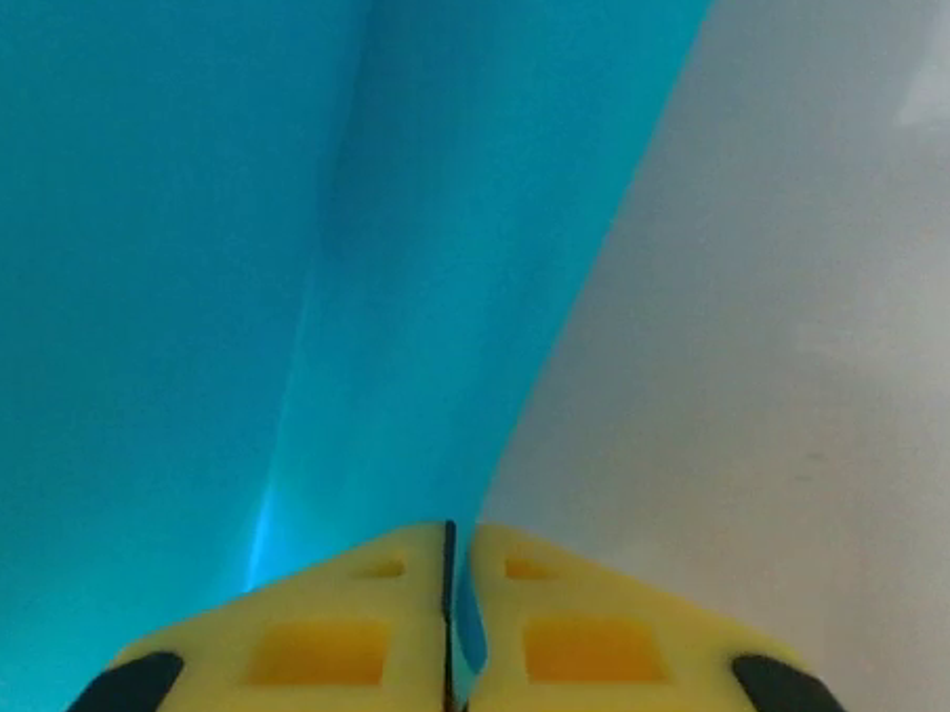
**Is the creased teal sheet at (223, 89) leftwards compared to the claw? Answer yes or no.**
yes

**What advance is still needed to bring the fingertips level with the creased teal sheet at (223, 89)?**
Something like 0.050 metres.

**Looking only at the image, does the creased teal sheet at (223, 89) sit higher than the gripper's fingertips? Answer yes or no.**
Yes.

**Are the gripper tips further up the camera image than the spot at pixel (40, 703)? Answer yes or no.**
Yes.

